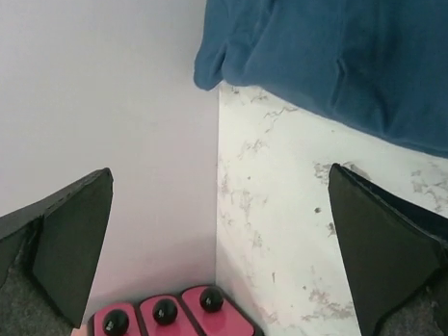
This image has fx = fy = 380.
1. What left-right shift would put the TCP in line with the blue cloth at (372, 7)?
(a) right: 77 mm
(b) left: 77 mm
a
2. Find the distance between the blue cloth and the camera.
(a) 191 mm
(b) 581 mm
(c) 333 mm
a
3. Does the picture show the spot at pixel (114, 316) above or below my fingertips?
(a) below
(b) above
a
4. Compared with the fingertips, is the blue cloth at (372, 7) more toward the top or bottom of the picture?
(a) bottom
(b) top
b
